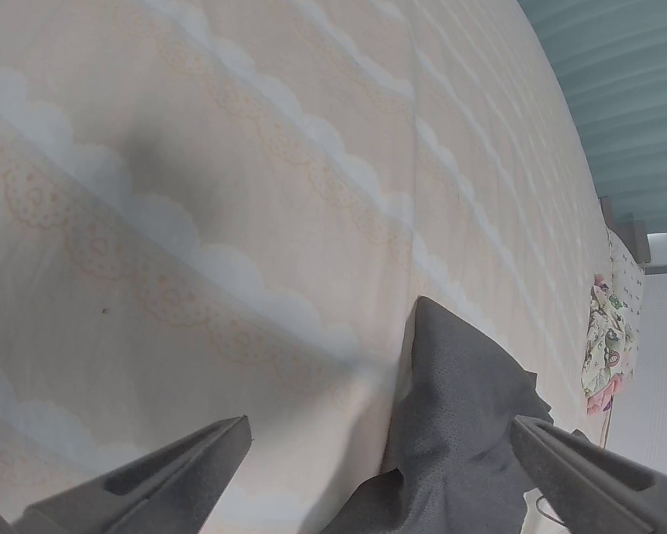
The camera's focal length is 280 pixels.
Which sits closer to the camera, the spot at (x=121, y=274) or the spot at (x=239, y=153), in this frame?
the spot at (x=121, y=274)
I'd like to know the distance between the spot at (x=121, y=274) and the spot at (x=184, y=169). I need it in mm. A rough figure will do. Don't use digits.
forty-two millimetres
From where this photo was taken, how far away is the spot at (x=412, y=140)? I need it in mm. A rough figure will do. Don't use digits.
one hundred seventy-one millimetres
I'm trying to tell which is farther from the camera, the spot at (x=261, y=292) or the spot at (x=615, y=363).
the spot at (x=615, y=363)
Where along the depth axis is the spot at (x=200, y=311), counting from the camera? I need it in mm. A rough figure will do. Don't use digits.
ninety-six millimetres
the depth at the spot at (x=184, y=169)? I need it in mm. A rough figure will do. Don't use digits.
ninety-eight millimetres
